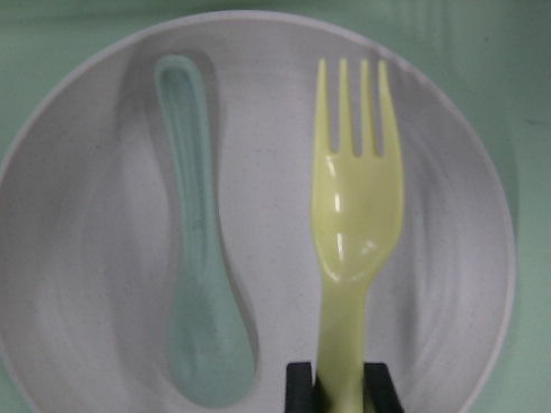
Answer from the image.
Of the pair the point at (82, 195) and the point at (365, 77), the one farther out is the point at (82, 195).
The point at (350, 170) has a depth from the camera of 16 centimeters.
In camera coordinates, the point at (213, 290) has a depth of 22 centimeters.
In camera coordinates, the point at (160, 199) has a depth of 21 centimeters.
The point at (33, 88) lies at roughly 21 centimeters from the camera.
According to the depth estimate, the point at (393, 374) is 23 centimeters from the camera.
